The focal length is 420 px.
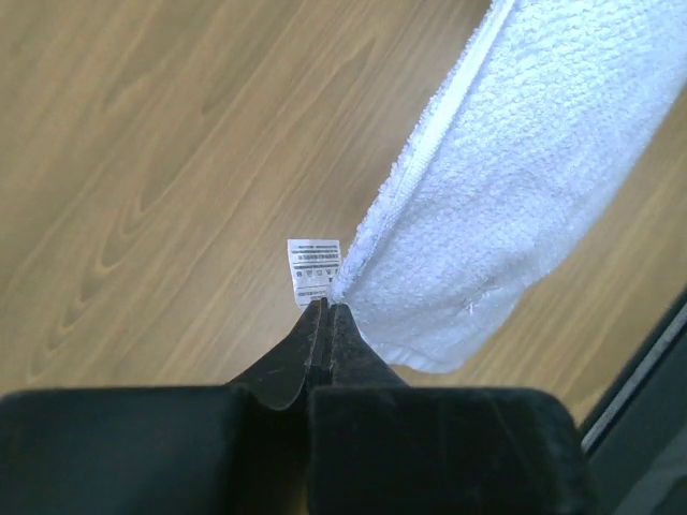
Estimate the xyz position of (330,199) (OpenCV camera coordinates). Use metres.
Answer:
(-0.013, -0.052, 0.339)

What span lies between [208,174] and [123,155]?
7.5cm

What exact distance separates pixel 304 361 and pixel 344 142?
275 mm

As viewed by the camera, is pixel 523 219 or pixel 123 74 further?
pixel 123 74

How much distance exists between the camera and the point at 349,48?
338 millimetres

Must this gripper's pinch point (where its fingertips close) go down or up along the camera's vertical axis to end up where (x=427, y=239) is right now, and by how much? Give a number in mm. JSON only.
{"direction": "up", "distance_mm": 26}

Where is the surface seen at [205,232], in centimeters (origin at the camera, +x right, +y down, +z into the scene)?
(-11.6, -2.6, 34.5)

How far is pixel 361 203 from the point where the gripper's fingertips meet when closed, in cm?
20.0

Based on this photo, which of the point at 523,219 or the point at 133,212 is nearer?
the point at 523,219

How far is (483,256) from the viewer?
0.626 ft

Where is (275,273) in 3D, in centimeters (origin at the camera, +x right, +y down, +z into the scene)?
(-5.8, 0.8, 34.2)

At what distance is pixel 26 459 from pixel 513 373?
1.140 ft

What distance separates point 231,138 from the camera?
343 millimetres

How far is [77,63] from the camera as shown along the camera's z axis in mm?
351

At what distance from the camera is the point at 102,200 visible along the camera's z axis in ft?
1.147

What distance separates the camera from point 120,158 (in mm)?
349

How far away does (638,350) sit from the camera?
0.326 metres

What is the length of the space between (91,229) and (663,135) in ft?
1.536

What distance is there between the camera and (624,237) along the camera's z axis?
0.327 meters

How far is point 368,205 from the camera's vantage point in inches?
13.28

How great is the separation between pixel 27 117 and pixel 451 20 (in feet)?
1.190

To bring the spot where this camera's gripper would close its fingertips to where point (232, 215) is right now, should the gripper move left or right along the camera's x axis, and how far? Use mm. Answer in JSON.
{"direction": "left", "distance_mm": 88}

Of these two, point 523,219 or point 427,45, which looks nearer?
point 523,219

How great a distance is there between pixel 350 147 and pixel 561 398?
10.29 inches

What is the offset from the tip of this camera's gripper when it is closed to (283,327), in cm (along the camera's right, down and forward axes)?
(-4.5, 3.6, 19.2)
